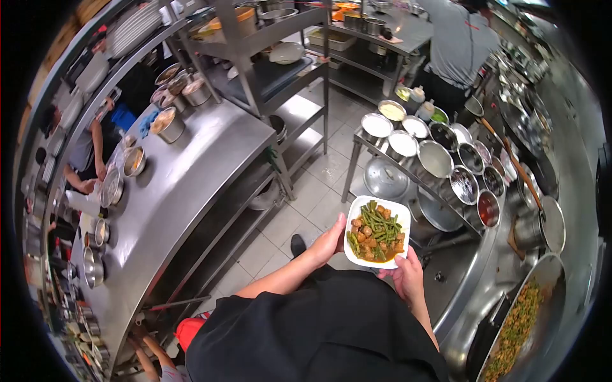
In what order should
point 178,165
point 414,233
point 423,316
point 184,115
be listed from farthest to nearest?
point 414,233, point 184,115, point 178,165, point 423,316

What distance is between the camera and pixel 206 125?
77.8cm

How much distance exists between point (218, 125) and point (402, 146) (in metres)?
0.781

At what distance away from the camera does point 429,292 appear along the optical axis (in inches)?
38.48

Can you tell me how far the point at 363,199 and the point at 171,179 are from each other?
2.514 ft

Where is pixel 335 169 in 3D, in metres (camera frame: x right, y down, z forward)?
(0.181, -0.205, 1.647)

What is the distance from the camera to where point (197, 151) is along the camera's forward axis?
2.362ft

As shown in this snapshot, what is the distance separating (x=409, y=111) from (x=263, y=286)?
847mm

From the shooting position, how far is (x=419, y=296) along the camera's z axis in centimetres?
32.7

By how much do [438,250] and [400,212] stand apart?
85.0 centimetres

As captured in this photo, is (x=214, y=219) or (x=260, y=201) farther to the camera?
(x=260, y=201)

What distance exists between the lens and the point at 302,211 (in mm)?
1552

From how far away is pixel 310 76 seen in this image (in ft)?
2.806

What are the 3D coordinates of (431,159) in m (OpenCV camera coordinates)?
(0.458, -0.132, 0.658)

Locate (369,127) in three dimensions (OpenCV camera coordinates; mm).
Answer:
(222, -262, 722)

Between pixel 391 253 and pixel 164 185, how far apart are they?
0.881m

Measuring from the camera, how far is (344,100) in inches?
73.66

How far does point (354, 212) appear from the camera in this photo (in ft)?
1.399

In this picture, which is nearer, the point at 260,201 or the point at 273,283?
the point at 273,283

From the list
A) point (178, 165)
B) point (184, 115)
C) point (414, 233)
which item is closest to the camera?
point (178, 165)

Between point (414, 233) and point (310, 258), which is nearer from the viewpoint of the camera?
point (310, 258)

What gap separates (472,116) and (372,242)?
156.5 cm

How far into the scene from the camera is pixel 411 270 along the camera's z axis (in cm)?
34.2
